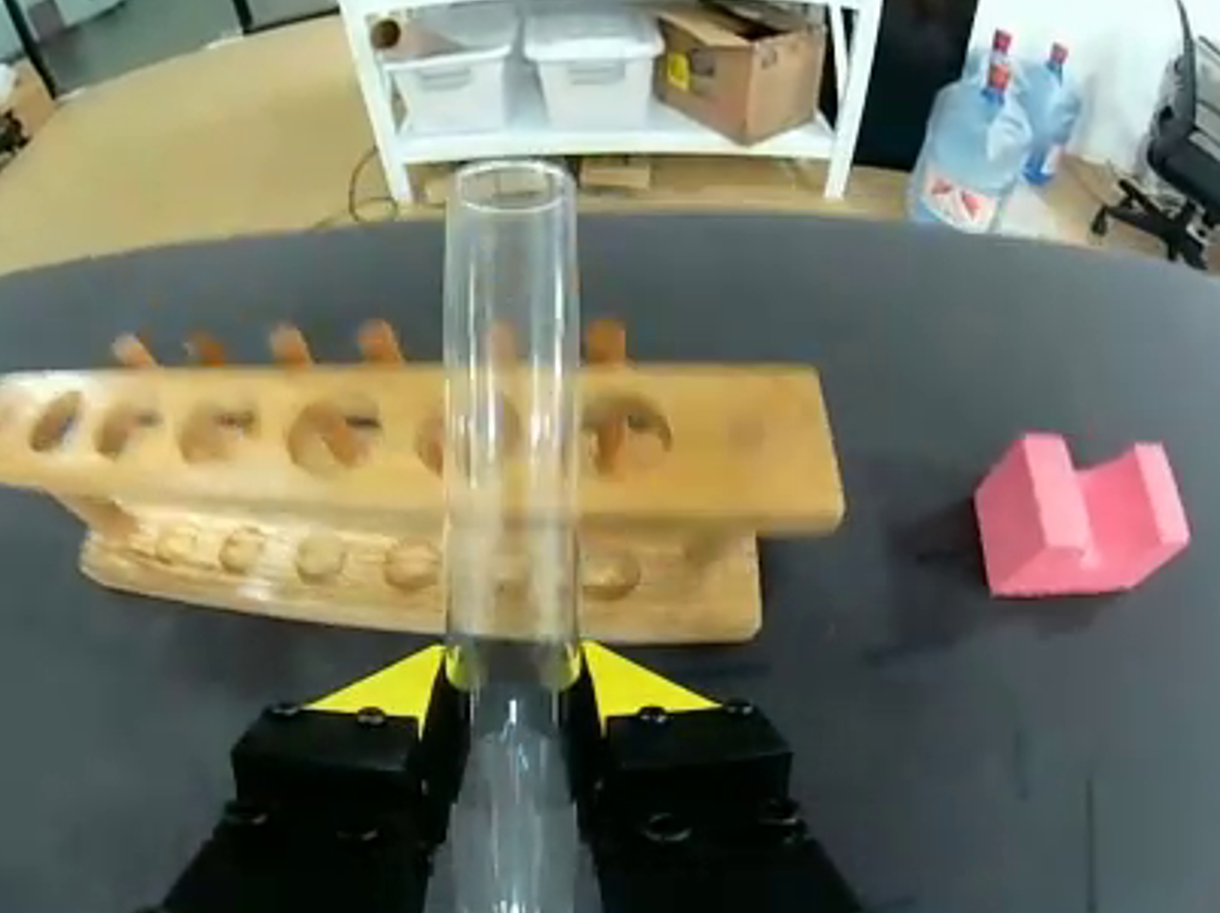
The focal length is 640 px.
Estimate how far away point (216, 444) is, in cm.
13.7
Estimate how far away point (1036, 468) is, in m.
0.160
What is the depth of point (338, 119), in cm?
197.4
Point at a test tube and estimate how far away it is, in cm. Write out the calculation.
Location: (511, 210)
Opposite edges: (450, 644), (575, 644)
Size in the image = 575 − 450 = 125 px
Real size ≈ 2.0 cm
Distance from the camera = focal length × real size ÷ size in the image = 640 × 2.0 ÷ 125 = 10.2 cm
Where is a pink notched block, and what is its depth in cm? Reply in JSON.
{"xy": [1066, 532], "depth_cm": 14.7}
